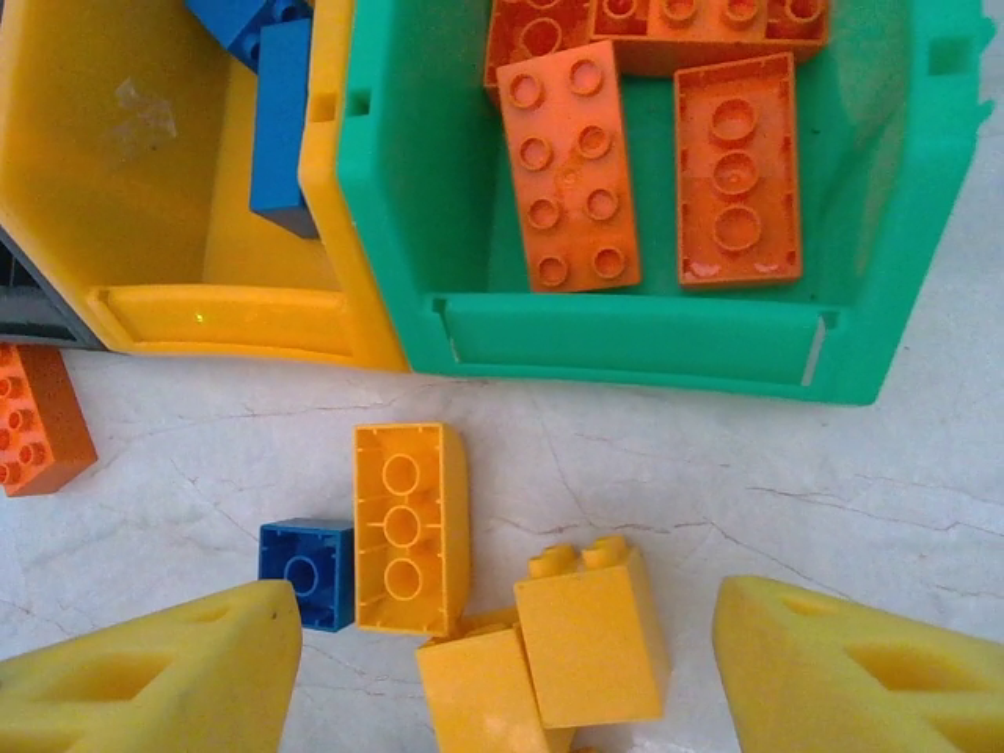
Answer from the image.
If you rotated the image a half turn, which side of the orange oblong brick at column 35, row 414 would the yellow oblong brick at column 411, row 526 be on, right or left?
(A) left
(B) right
(A)

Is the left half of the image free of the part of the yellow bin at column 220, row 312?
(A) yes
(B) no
(B)

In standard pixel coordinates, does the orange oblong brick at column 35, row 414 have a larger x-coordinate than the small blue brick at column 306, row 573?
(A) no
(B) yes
(A)

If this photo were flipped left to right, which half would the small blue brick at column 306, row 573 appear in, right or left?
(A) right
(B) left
(A)

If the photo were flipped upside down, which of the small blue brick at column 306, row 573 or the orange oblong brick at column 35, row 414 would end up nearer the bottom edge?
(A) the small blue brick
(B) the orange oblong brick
(B)

